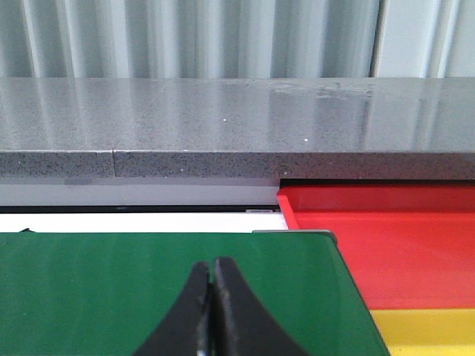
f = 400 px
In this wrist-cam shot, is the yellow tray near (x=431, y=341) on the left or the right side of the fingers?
Right
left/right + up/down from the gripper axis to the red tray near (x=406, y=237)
Right: 23.7 cm, then down: 16.5 cm
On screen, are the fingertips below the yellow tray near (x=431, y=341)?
No
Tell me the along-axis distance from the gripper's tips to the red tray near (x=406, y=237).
33.5 cm
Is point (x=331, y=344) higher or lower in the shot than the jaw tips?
Lower
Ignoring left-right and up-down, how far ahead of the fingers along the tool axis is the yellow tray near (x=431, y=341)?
16.5 cm
